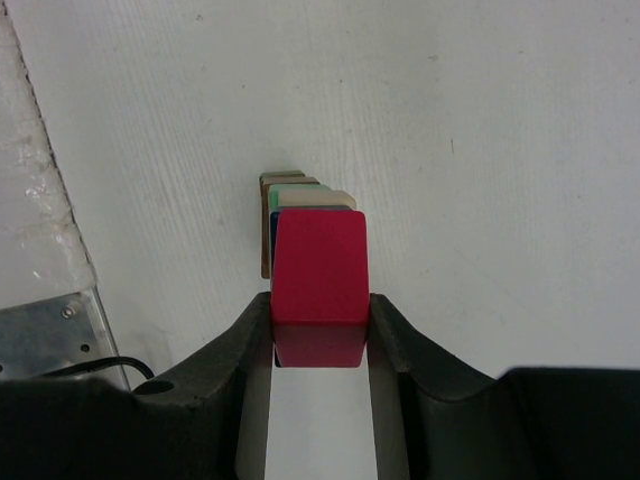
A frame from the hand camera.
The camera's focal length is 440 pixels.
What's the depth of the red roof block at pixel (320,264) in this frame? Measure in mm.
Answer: Around 140 mm
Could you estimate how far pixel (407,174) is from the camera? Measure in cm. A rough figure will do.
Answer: Around 32 cm
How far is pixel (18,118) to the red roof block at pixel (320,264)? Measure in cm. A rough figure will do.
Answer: Around 25 cm
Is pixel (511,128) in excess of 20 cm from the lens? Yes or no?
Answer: Yes
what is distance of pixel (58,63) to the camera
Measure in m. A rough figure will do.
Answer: Around 0.28 m
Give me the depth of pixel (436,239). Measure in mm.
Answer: Around 335 mm
